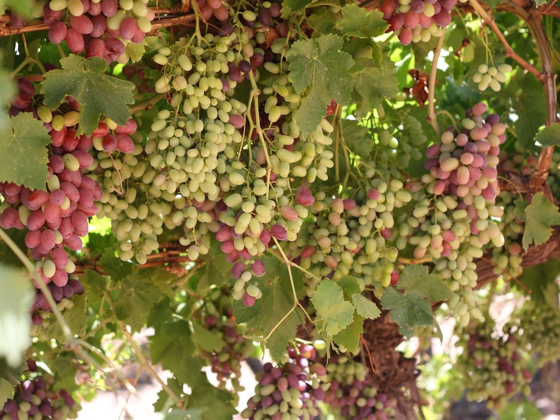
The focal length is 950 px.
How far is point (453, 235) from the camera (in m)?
1.387
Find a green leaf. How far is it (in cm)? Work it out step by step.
Location: (273, 308)
Edge pixels: (271, 356), (279, 259)
Size in the image = √((279 - 271)² + (356 - 259)²) = 97 px
Physical size ≈ 13.9 cm
Depth = focal length × physical size / size in the image = 950 × 13.9 / 97 = 136.1 cm
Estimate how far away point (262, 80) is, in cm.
130.0
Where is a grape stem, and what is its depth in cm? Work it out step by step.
Location: (432, 85)
Edge pixels: (435, 133), (443, 28)
Size in the image = √((443 - 435)² + (133 - 28)²) = 105 px
Physical size ≈ 16.1 cm
Depth = focal length × physical size / size in the image = 950 × 16.1 / 105 = 145.7 cm
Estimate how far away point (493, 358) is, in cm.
198.6
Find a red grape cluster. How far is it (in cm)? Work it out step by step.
Location: (230, 337)
Edge pixels: (216, 290), (234, 387)
Size in the image = √((234 - 216)² + (387 - 290)²) = 99 px
Physical size ≈ 18.9 cm
Depth = focal length × physical size / size in the image = 950 × 18.9 / 99 = 181.4 cm
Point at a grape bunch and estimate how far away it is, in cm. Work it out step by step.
Location: (354, 236)
Edge pixels: (308, 293), (402, 184)
Size in the image = √((402 - 308)² + (293 - 184)²) = 144 px
Physical size ≈ 20.9 cm
Depth = focal length × physical size / size in the image = 950 × 20.9 / 144 = 137.9 cm
